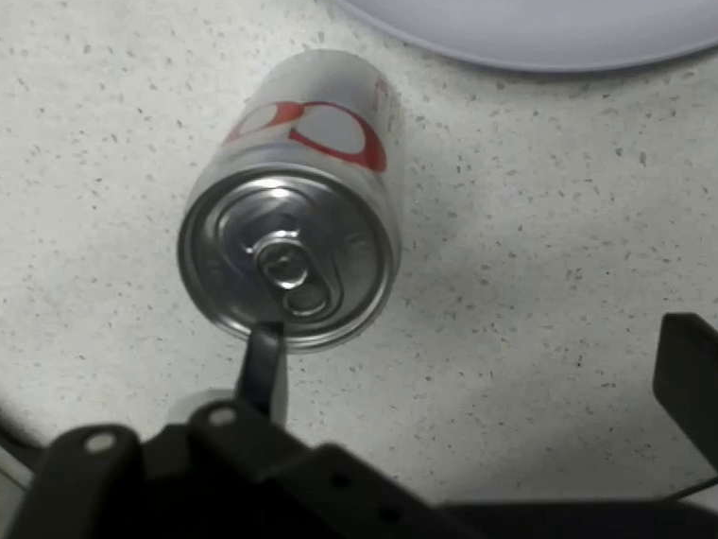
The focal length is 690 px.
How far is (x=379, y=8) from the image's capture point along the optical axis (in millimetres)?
221

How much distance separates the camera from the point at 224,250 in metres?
0.168

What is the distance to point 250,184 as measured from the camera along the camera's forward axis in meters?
0.159

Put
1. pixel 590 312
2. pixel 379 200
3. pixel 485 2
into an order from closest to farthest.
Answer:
pixel 379 200
pixel 485 2
pixel 590 312

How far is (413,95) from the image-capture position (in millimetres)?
251

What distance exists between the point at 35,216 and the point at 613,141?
0.233m

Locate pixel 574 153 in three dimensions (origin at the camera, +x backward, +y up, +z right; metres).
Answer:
(-0.259, 0.043, 0.080)

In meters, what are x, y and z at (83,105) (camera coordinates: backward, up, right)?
(-0.260, 0.062, -0.105)

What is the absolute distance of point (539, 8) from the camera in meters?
0.224

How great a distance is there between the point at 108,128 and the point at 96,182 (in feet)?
0.081

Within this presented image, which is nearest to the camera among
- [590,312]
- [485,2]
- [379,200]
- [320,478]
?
[320,478]

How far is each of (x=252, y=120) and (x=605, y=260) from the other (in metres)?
0.166

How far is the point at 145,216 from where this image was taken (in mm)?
284

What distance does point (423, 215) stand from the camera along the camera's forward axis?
27.6 cm

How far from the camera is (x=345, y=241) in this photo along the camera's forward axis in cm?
16.5

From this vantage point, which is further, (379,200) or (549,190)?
(549,190)

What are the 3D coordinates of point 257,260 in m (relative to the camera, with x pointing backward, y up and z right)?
(-0.168, 0.002, -0.025)

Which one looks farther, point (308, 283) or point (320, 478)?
point (308, 283)

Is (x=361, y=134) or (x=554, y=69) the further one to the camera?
(x=554, y=69)

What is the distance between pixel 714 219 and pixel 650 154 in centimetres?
4.0

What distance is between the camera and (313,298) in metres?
0.173

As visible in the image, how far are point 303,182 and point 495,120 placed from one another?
0.119 meters

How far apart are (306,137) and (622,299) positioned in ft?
0.593
